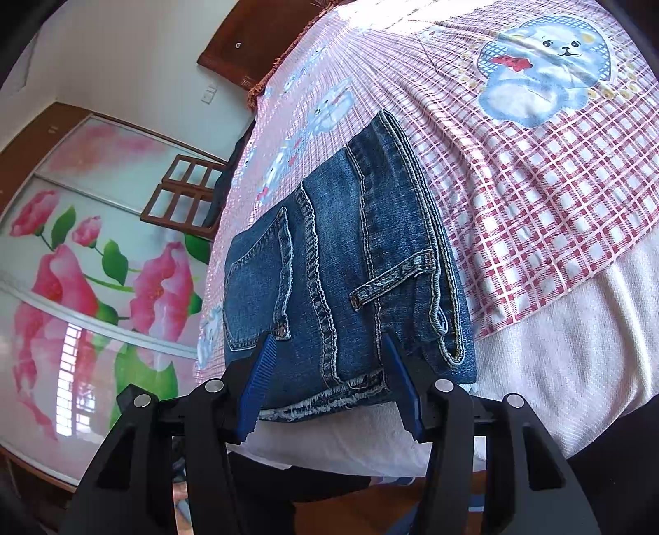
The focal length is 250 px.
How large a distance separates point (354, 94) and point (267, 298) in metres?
0.303

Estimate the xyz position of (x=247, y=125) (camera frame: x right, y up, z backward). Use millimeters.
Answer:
(-684, 1249, -1773)

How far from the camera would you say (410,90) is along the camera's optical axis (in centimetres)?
19.6

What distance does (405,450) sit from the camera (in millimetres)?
129

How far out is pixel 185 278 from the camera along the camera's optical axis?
1.405 m

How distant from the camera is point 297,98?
1.878 ft

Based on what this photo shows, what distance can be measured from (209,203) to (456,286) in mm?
1654

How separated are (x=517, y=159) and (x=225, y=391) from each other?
180mm

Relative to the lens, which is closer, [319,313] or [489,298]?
[489,298]

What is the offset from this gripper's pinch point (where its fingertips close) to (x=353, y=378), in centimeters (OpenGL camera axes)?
(1.2, -2.2, -0.7)

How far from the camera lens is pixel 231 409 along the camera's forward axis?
0.230 feet

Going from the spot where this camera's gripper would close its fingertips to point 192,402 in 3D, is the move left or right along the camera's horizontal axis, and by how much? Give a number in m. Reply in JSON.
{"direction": "left", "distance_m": 0.046}

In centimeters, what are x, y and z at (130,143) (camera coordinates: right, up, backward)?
(-165.5, 109.8, -140.6)

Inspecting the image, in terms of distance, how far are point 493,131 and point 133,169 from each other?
2143 mm

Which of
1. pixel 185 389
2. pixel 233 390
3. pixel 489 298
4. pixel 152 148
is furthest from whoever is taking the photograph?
pixel 152 148

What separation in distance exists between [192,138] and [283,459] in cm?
239.4

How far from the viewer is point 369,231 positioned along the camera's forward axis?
0.153 m

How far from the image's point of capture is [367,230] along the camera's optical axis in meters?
0.154

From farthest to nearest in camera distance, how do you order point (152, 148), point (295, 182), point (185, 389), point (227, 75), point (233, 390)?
point (152, 148) > point (227, 75) > point (185, 389) > point (295, 182) > point (233, 390)

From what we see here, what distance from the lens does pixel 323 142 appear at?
1.042 ft

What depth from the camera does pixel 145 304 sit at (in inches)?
45.59

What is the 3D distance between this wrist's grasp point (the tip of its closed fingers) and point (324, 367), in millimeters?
32

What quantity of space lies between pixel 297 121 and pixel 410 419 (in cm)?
55.3

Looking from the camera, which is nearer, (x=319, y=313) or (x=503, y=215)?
(x=503, y=215)

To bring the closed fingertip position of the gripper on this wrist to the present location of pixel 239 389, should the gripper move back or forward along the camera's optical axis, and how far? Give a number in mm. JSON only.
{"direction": "back", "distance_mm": 51}

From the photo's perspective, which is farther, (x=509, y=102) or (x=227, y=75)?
(x=227, y=75)

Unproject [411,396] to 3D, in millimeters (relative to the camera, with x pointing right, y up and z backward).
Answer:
(27, -39, -74)
